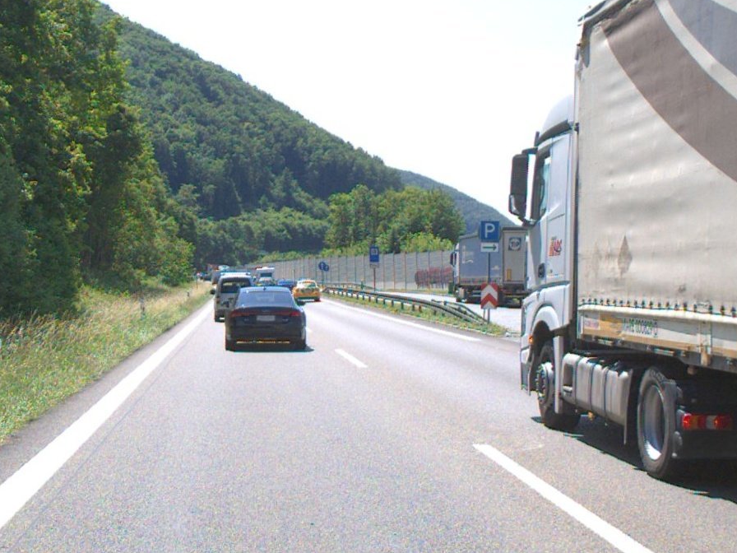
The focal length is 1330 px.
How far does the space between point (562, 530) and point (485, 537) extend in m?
0.65

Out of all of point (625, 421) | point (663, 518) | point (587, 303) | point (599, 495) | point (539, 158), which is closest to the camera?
point (663, 518)

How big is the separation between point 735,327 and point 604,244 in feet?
10.3

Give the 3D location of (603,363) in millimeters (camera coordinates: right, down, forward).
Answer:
(2193, 775, 12708)

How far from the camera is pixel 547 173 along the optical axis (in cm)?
1521

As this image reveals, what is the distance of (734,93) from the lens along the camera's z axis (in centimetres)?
955

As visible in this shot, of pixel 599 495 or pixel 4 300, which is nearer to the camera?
pixel 599 495

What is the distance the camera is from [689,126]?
1029 cm

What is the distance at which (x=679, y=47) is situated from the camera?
10.6m

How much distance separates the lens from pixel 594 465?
1174cm

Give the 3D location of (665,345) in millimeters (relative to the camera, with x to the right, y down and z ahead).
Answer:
(2387, 527, 11005)

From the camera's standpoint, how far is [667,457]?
10930mm

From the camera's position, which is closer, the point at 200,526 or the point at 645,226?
the point at 200,526

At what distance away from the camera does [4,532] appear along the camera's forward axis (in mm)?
8043

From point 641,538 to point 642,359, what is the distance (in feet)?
14.4

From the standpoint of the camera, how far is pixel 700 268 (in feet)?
33.0

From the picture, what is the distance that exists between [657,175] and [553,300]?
3628mm

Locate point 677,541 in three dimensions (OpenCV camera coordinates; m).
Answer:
(1.90, 1.56, 8.41)

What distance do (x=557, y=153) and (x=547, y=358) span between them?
2.18m

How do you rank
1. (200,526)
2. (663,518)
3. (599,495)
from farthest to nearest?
(599,495), (663,518), (200,526)

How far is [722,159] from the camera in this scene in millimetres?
9704

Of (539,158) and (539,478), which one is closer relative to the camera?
(539,478)

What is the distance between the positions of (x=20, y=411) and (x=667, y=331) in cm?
709
